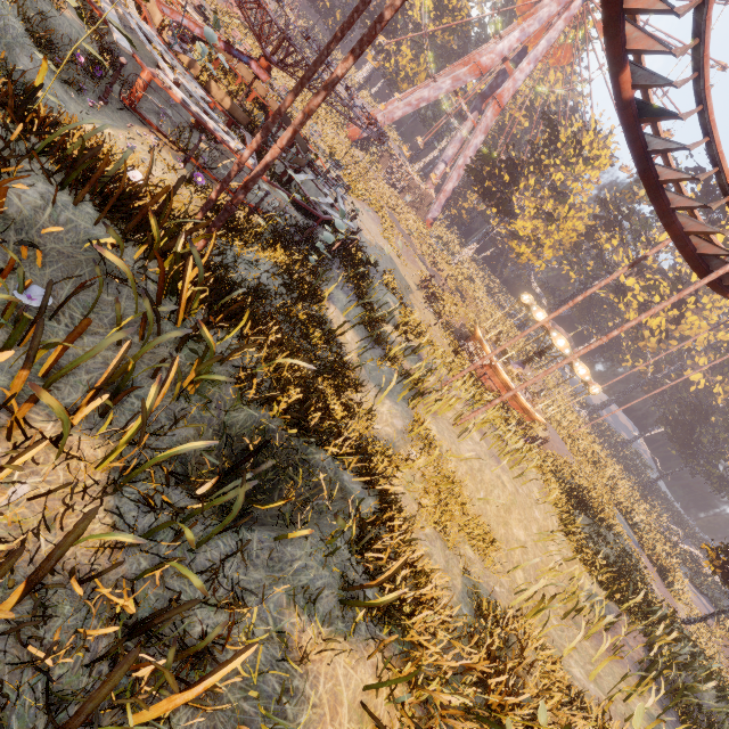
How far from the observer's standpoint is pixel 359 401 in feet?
32.9

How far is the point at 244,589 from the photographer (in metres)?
3.39

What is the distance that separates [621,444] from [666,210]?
70.5 m

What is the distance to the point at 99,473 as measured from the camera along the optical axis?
10.5 ft

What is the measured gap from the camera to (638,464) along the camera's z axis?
70312mm

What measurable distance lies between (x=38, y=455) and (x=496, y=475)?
12231mm

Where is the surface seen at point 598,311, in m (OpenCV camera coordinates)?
(40.46, -9.15, 63.00)

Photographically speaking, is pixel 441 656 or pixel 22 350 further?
pixel 441 656

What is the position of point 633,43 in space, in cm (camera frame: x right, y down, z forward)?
(538, -641, 729)

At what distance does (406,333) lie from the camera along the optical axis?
52.5ft

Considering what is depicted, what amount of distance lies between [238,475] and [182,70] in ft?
40.3

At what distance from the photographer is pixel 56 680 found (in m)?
2.28

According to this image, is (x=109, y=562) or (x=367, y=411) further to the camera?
(x=367, y=411)

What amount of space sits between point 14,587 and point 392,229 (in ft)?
99.5

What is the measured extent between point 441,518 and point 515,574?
4008 millimetres

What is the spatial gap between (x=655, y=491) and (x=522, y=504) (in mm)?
63727

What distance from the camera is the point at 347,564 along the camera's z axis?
4.16 meters

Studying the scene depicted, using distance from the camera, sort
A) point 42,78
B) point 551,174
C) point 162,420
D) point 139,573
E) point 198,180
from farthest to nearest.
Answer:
point 551,174 → point 198,180 → point 42,78 → point 162,420 → point 139,573

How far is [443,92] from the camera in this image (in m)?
41.3

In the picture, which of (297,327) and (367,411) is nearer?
(297,327)

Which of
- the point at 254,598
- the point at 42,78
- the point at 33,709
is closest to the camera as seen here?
the point at 33,709

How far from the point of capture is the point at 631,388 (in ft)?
211

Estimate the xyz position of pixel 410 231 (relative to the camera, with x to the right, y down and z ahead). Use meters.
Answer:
(5.20, -14.96, 41.09)
